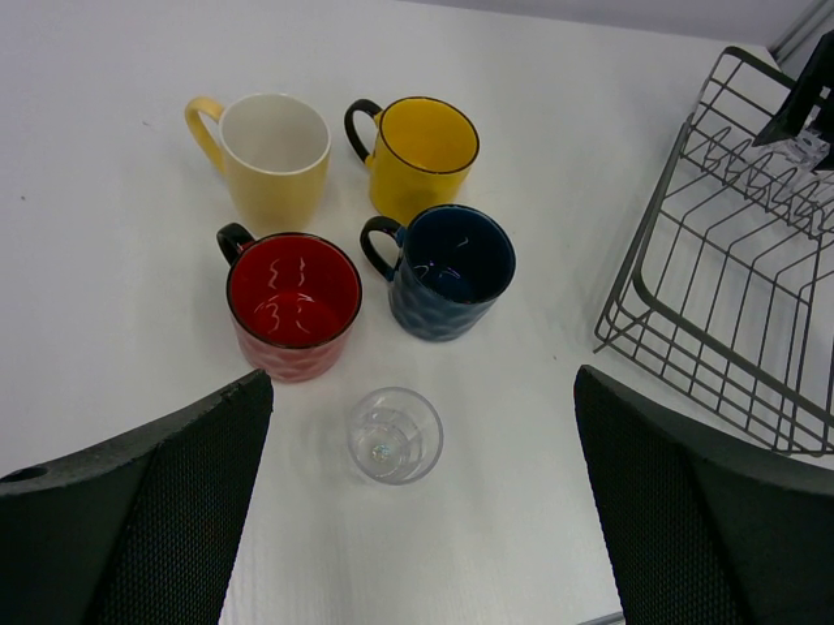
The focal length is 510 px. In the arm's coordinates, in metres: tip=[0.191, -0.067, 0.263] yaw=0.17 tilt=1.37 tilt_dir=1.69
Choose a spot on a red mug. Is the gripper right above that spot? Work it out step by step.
Red mug: at (293, 287)
Spot straight below the gripper: (336, 502)
Gap right in the image: about -0.049 m
Gap up in the image: about 0.158 m
Image right, in the arm's axes = (cos(yaw), sin(yaw)) = (cos(0.17), sin(0.17)) = (0.986, 0.169)
Image up, in the arm's axes = (-sin(yaw), cos(yaw)) = (-0.169, 0.986)
Move = gap right * image right + gap up * image up = -0.049 * (0.986, 0.169) + 0.158 * (-0.169, 0.986) = (-0.075, 0.148) m
New position = tip + move = (0.191, -0.067) + (-0.075, 0.148) = (0.116, 0.081) m
Length of the move = sqrt((-0.075)^2 + 0.148^2) = 0.166 m
Lined up (within 0.02 m)? 0.166 >= 0.02, so no
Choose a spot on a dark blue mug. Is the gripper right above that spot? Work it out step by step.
Dark blue mug: at (452, 270)
Spot straight below the gripper: (336, 502)
Gap right in the image: about 0.086 m
Gap up in the image: about 0.198 m
Image right, in the arm's axes = (cos(yaw), sin(yaw)) = (cos(0.17), sin(0.17)) = (0.986, 0.169)
Image up, in the arm's axes = (-sin(yaw), cos(yaw)) = (-0.169, 0.986)
Move = gap right * image right + gap up * image up = 0.086 * (0.986, 0.169) + 0.198 * (-0.169, 0.986) = (0.051, 0.210) m
New position = tip + move = (0.191, -0.067) + (0.051, 0.210) = (0.242, 0.143) m
Length of the move = sqrt(0.051^2 + 0.210^2) = 0.216 m
Lined up (within 0.02 m)? 0.216 >= 0.02, so no
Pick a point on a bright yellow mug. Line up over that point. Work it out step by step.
Bright yellow mug: at (426, 146)
Spot straight below the gripper: (336, 502)
Gap right in the image: about 0.055 m
Gap up in the image: about 0.314 m
Image right, in the arm's axes = (cos(yaw), sin(yaw)) = (cos(0.17), sin(0.17)) = (0.986, 0.169)
Image up, in the arm's axes = (-sin(yaw), cos(yaw)) = (-0.169, 0.986)
Move = gap right * image right + gap up * image up = 0.055 * (0.986, 0.169) + 0.314 * (-0.169, 0.986) = (0.001, 0.319) m
New position = tip + move = (0.191, -0.067) + (0.001, 0.319) = (0.192, 0.252) m
Length of the move = sqrt(0.001^2 + 0.319^2) = 0.319 m
Lined up before moving (within 0.02 m)? 0.319 >= 0.02, so no
